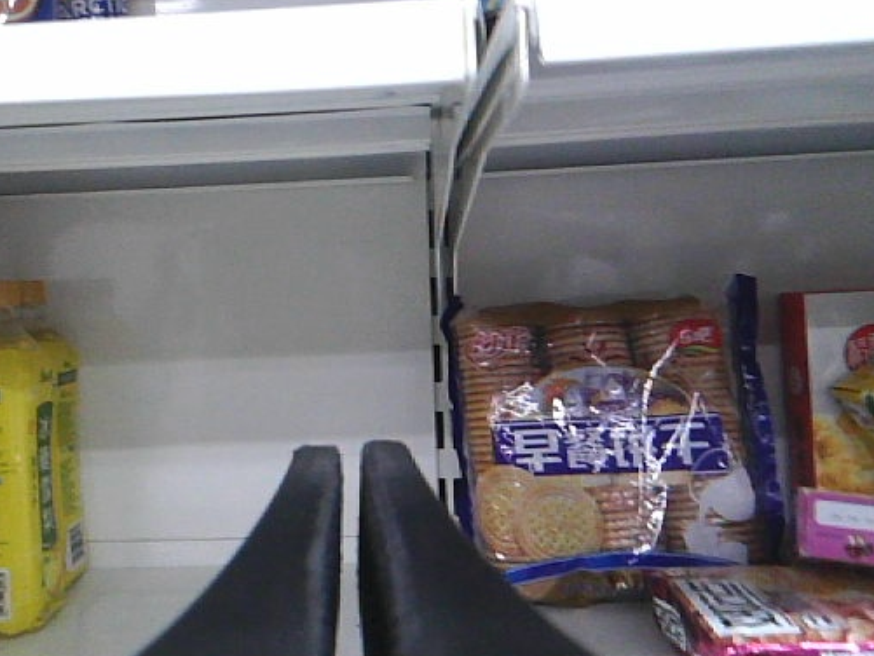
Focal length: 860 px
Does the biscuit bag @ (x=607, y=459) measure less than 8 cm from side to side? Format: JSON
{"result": false}
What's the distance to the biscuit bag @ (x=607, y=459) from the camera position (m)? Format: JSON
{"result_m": 0.530}
